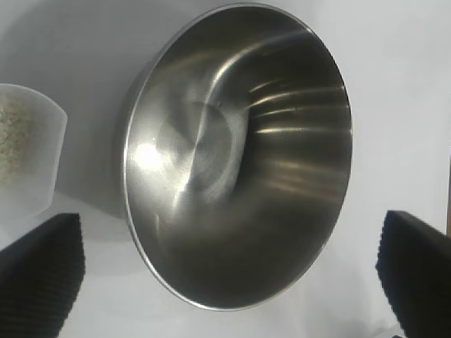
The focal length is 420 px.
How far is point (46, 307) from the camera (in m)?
0.102
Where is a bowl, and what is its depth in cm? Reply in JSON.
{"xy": [239, 154], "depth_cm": 38.4}
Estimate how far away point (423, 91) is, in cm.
60.5
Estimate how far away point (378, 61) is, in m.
0.533
